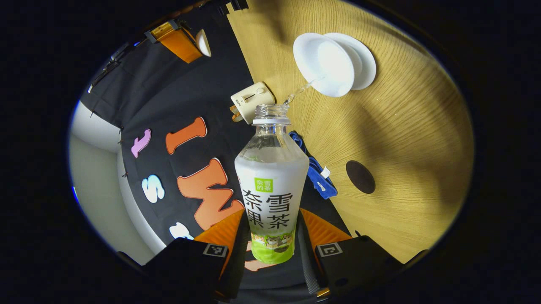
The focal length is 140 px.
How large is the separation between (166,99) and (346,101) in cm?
89.5

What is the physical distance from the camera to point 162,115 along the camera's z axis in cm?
60.7

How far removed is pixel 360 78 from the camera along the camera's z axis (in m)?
0.093

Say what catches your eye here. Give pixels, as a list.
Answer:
- open white teacup (324, 63)
- water bottle (271, 185)
- wooden counter (405, 135)

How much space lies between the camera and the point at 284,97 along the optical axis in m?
0.430

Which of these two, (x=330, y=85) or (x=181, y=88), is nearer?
(x=330, y=85)

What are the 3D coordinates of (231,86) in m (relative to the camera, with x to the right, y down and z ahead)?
(-0.200, -0.403, 0.603)

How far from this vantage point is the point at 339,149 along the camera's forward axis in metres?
0.279

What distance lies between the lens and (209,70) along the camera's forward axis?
550 millimetres

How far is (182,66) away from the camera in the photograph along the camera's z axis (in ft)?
1.659

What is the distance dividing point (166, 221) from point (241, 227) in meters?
1.014

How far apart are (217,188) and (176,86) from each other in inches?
27.96

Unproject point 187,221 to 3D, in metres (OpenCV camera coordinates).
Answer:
(-0.514, 0.472, 0.620)

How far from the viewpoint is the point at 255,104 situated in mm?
512

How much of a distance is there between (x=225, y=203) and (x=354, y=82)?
26.72 inches

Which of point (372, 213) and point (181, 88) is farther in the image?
point (181, 88)

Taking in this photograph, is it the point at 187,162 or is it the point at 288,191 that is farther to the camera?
the point at 187,162

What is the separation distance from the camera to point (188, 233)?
622 mm
